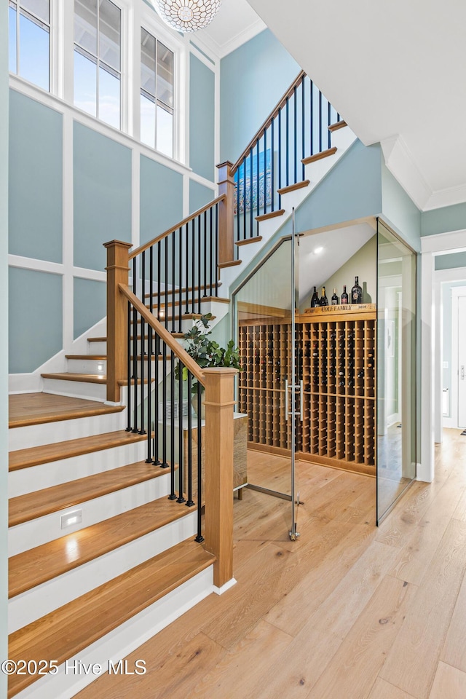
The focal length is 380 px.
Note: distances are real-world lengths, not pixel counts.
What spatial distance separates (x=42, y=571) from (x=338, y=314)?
11.2 feet

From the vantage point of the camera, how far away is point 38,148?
3547mm

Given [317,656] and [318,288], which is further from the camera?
[318,288]

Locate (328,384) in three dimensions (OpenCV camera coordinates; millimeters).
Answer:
(1055, 384, 4203)

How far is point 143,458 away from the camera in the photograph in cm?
241

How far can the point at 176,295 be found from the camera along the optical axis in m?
4.28

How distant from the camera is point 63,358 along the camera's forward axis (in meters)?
3.72

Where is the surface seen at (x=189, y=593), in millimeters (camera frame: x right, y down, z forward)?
(-210, 1178, 1831)

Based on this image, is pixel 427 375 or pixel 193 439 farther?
pixel 427 375

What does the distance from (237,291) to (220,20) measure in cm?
423

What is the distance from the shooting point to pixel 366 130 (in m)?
2.48

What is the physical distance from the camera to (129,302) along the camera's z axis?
2613 millimetres

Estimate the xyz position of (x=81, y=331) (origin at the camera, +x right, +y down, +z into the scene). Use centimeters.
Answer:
(-155, -18, 389)

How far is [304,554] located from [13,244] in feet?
11.2

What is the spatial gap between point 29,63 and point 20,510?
13.1 ft

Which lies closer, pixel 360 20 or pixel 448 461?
pixel 360 20

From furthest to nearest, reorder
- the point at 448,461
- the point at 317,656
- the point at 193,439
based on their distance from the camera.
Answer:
1. the point at 448,461
2. the point at 193,439
3. the point at 317,656

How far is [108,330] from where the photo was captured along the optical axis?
266cm

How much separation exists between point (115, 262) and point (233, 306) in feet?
4.07

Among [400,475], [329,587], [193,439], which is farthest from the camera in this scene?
[400,475]

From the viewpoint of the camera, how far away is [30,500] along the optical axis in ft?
5.88

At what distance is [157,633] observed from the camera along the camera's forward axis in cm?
167

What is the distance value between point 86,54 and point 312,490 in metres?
4.99
